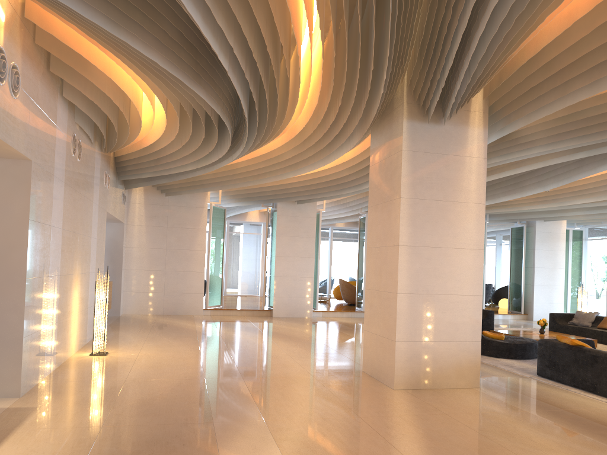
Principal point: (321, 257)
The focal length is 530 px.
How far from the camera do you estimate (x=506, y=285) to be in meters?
24.5

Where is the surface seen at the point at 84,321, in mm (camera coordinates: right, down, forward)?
(-4210, 1139, 9328)

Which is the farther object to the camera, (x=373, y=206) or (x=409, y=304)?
(x=373, y=206)

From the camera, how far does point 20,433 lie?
4.56 m

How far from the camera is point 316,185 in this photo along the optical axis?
14.0m

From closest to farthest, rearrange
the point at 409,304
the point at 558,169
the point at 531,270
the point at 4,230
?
the point at 4,230, the point at 409,304, the point at 558,169, the point at 531,270

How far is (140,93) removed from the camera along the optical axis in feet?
28.0

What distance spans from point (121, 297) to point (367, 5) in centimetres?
1107

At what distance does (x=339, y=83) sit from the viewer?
7.21m

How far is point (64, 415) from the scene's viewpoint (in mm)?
5160

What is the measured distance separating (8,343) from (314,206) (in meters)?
11.5

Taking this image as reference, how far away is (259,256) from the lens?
77.8 ft

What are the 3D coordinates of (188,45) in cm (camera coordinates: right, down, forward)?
(-139, -223, 551)

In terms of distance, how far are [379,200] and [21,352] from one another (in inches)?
192

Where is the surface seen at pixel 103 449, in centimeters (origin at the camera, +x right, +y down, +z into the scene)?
(-176, 155, 425)

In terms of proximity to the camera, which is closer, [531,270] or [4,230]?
[4,230]

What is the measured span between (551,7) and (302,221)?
1195cm

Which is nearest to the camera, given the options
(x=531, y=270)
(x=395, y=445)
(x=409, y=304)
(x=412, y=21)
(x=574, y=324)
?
(x=395, y=445)

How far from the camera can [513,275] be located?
1939cm

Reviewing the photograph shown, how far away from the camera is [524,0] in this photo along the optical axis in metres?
4.18

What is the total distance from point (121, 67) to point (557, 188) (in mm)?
11042

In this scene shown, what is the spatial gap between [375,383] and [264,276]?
959 cm
